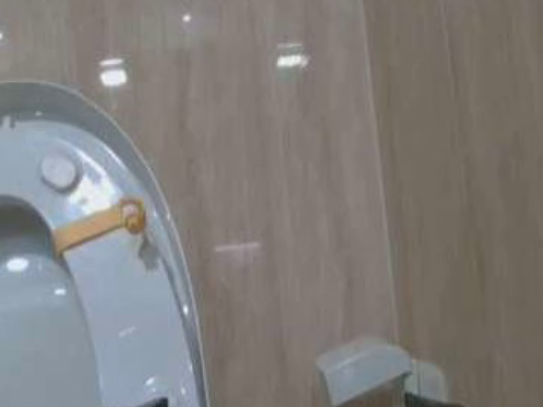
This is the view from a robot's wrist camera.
[request] Can you tell if the point at (203, 28) is closer to the camera than the point at (157, 298)?
A: No B: Yes
[reply] A
[request] In this picture, how far from the camera is the point at (365, 291)?
A: 740 mm B: 1223 mm
[reply] A
[request] As seen in the photo, which lies farther from the camera: the point at (430, 217) or the point at (371, 162)?
A: the point at (430, 217) B: the point at (371, 162)
[reply] B
[request] depth of the point at (223, 86)
A: 1139 mm B: 541 mm C: 785 mm
[reply] C
[request] What's the camera's distance to the point at (449, 262)?
A: 436 mm B: 629 mm C: 302 mm D: 907 mm
[reply] B
[request] how far away is the point at (157, 298) from the point at (371, 162)
A: 458 mm B: 227 mm C: 322 mm D: 159 mm
[reply] A
[request] Distance, the point at (223, 86) to the point at (430, 217)?
A: 346 mm B: 123 mm C: 207 mm
[reply] A
